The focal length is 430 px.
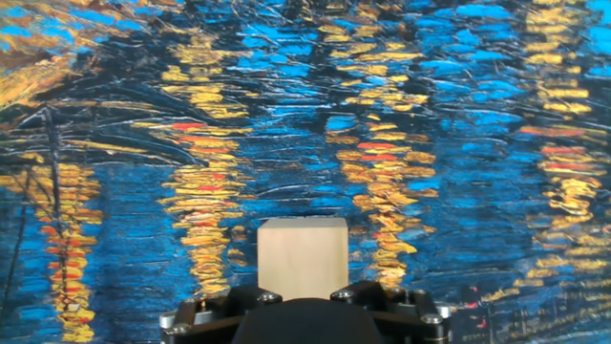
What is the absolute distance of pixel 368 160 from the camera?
0.334 m

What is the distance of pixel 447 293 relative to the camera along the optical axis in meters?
0.334

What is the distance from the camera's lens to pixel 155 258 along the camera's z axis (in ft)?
1.118

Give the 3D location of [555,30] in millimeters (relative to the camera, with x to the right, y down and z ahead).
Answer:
(186, -111, 326)

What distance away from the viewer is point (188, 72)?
33.7cm

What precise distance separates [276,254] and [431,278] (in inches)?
5.17

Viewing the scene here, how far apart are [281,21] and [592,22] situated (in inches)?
9.29

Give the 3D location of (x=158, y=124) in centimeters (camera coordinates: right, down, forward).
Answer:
(-11.8, -4.2, 33.8)

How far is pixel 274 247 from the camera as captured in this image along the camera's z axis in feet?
0.915

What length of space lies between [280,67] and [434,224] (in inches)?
6.68

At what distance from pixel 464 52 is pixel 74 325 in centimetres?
37.1

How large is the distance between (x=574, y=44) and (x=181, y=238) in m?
0.335

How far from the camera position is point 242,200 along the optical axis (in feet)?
1.109

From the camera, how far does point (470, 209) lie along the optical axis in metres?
0.332

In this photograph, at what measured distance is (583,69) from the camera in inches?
12.85

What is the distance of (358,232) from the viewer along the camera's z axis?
1.100ft

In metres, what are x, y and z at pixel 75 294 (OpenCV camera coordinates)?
(-0.185, 0.093, 0.343)

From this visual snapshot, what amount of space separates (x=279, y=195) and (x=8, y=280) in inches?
8.88
